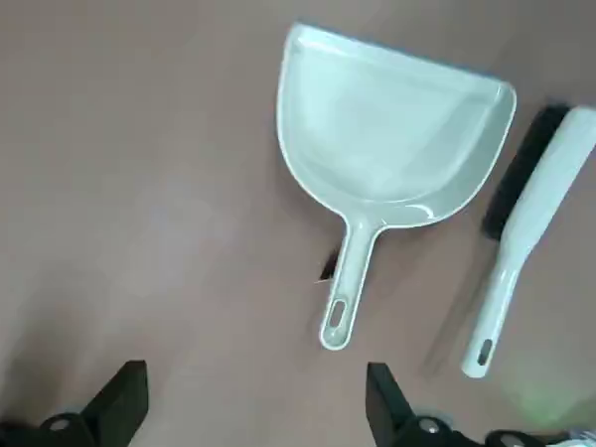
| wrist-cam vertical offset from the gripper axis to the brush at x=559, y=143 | Up by 11.8 centimeters. |
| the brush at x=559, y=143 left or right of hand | Right. |
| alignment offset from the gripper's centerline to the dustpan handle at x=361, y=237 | Right by 8.5 centimeters; up by 2.7 centimeters. |
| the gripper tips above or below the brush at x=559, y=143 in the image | Below. |
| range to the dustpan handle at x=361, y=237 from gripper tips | 25.2 centimeters. |
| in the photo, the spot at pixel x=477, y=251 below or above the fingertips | Above. |
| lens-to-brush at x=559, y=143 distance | 35.5 centimeters. |
